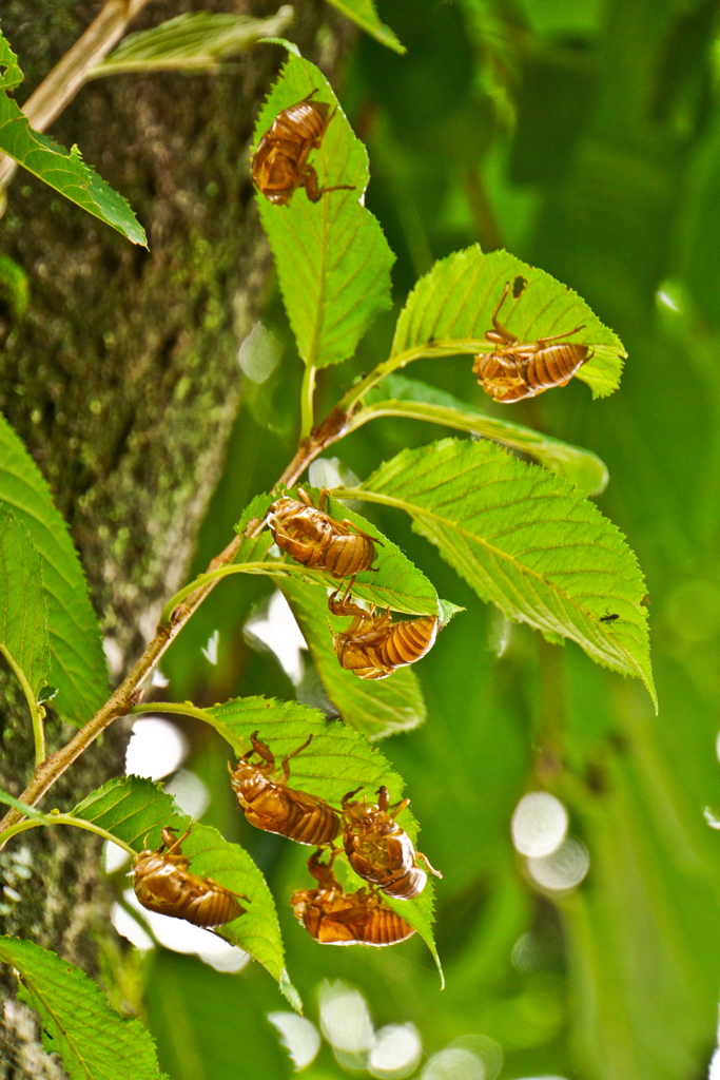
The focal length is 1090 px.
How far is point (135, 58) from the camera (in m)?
0.330
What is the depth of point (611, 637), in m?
0.241
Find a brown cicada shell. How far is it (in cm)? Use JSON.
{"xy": [346, 912], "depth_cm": 25.8}
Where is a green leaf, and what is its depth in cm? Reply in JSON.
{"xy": [326, 233], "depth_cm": 27.1}
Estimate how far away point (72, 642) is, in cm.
27.3
